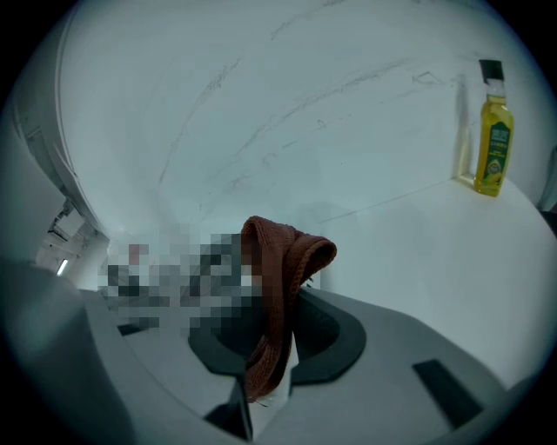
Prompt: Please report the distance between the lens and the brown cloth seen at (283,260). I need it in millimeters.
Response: 96 millimeters, roughly.

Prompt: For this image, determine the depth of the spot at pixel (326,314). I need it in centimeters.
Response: Estimated at 6.1 centimeters.

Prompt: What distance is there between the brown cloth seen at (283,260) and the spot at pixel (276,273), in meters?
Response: Around 0.012 meters.

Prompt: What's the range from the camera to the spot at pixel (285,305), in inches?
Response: I'd say 3.3 inches.

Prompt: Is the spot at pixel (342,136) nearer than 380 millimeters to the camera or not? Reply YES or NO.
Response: YES

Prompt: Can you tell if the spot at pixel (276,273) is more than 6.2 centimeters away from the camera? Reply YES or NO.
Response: YES

